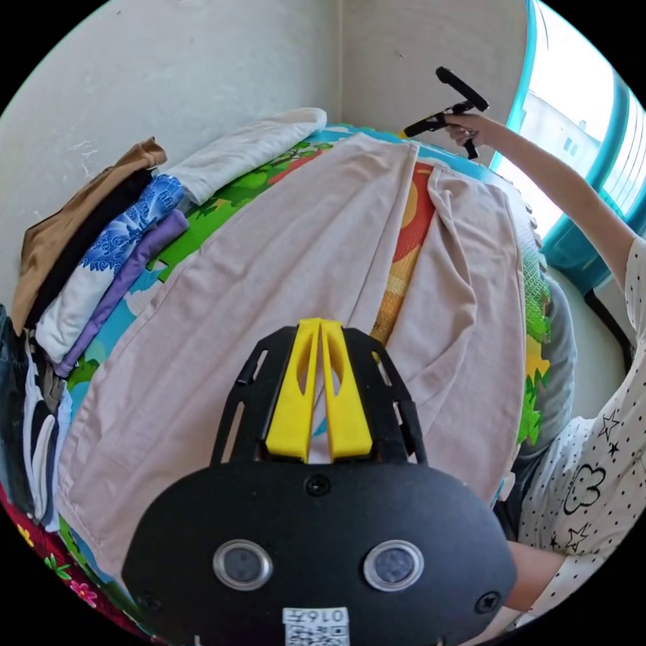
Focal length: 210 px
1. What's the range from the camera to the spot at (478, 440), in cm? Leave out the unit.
18.1
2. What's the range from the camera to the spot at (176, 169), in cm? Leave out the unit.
39.7
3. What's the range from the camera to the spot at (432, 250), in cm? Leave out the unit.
28.5
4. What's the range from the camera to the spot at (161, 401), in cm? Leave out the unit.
21.8
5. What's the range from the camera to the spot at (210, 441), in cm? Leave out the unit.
19.0
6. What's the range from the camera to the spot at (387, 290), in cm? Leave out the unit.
26.8
